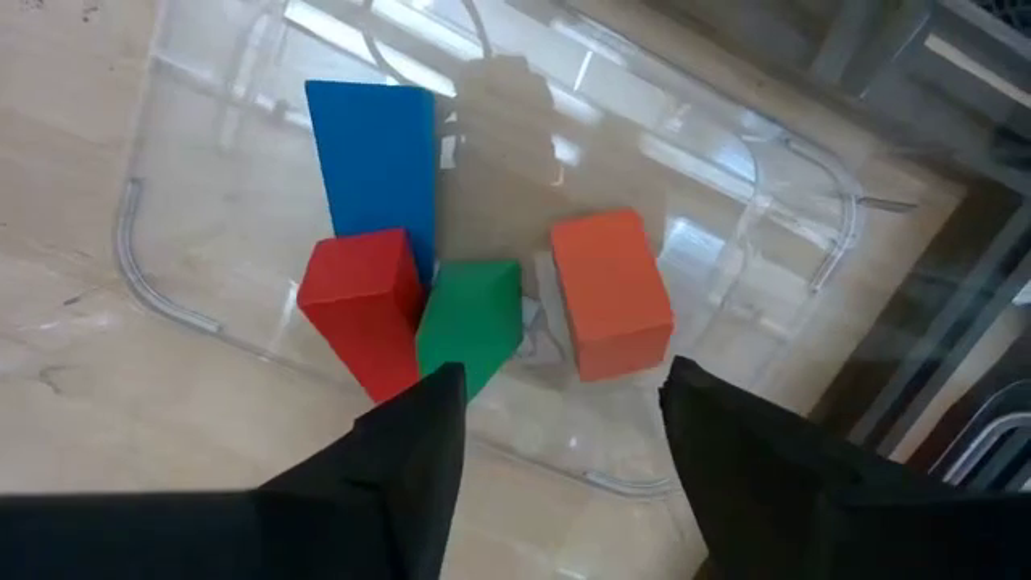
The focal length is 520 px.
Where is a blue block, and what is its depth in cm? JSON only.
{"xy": [371, 118], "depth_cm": 14.1}
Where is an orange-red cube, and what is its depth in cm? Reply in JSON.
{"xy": [614, 289], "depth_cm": 15.2}
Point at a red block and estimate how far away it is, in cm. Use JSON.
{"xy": [360, 295], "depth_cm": 13.8}
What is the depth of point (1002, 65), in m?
0.142
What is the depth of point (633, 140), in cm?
17.1
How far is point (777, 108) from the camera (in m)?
0.170
